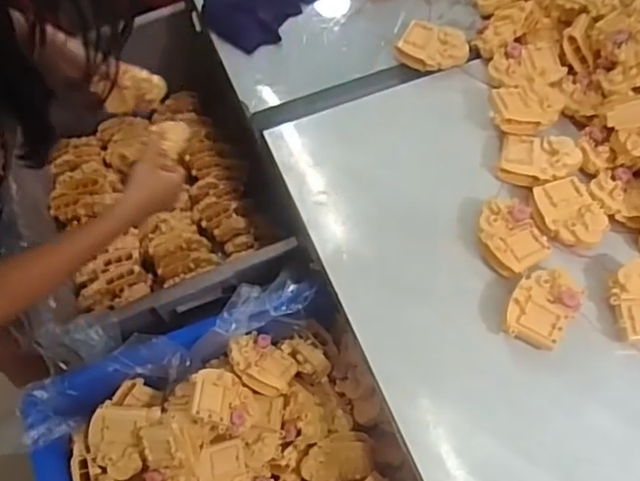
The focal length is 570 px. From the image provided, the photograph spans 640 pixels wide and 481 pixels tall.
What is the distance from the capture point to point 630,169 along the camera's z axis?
2.341 ft

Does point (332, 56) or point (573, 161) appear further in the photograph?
point (332, 56)

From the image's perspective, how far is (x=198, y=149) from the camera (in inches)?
42.45

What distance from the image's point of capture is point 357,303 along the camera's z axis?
68.7 centimetres

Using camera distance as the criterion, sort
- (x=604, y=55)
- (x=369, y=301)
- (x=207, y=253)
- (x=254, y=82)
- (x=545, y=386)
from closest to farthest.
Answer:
(x=545, y=386) → (x=369, y=301) → (x=604, y=55) → (x=254, y=82) → (x=207, y=253)

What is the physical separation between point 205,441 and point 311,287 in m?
0.241

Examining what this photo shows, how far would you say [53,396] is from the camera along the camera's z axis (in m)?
0.724

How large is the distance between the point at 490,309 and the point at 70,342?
1.709 feet

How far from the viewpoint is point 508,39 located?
83.5 cm

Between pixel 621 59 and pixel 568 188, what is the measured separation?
0.181 metres

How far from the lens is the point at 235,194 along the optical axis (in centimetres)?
103.2

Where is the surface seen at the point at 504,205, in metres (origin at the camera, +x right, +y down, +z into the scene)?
(0.225, -0.038, 0.702)

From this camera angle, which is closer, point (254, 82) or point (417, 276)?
point (417, 276)

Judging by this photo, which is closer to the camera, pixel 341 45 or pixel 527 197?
pixel 527 197

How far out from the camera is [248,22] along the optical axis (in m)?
0.912

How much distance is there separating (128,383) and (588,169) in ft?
2.170

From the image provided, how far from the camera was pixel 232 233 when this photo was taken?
39.22 inches

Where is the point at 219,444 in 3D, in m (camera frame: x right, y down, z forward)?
(-0.130, 0.267, 0.721)

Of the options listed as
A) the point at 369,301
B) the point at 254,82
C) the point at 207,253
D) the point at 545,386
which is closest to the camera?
the point at 545,386

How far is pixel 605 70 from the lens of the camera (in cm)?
78.7

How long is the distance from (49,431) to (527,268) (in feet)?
2.017

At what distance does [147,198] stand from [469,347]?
0.432m

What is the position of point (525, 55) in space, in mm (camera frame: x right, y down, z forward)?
(284, -248, 821)
